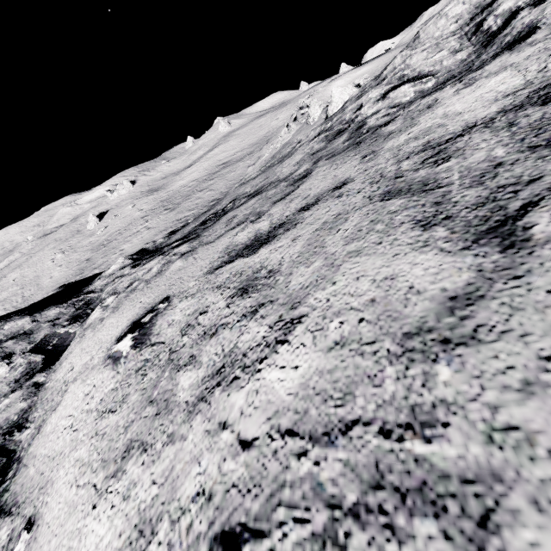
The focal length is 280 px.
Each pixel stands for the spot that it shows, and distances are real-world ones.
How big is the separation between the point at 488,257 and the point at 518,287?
0.23 meters

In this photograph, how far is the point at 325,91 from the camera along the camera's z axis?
130 ft

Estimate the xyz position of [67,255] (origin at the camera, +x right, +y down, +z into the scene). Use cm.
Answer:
(-3870, -377, 5128)

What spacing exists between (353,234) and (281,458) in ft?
5.00

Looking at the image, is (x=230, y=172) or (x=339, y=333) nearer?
(x=339, y=333)

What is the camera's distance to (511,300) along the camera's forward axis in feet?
3.53

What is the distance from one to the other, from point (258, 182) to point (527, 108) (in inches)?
201

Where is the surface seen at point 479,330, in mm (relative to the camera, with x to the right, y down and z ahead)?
(794, 213, 1074)

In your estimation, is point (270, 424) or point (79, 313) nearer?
point (270, 424)

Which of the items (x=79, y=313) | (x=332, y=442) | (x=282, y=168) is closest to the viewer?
(x=332, y=442)

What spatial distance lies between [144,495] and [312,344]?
49.7 inches

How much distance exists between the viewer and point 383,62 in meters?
36.1

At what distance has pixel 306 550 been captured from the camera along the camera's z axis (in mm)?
941

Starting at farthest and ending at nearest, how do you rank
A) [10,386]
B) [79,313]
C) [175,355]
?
1. [79,313]
2. [10,386]
3. [175,355]

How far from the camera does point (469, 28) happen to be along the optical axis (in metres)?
4.96

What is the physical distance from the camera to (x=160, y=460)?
1637mm

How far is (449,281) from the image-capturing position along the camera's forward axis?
1298 millimetres

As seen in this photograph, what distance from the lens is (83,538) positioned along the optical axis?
5.32ft

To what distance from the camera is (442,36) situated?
5457mm

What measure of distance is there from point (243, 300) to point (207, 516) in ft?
4.51

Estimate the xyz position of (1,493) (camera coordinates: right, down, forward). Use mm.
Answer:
(-2473, 1968, 2484)

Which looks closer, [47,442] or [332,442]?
[332,442]

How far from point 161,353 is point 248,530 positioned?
5.78 ft
